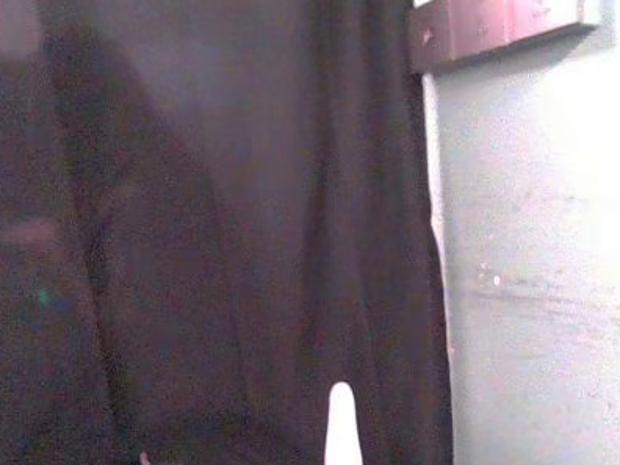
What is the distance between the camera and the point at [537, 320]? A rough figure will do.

About 805 mm.

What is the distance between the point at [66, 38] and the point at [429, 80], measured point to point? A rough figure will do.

About 500 mm.

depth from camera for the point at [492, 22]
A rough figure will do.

About 783 mm.

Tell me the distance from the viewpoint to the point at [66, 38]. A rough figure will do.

About 790 mm.

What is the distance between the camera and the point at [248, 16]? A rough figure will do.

About 871 mm.

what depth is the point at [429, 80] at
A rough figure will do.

About 918 mm.

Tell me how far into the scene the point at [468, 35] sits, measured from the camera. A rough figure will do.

About 816 mm.

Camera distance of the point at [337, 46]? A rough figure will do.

About 903 mm.

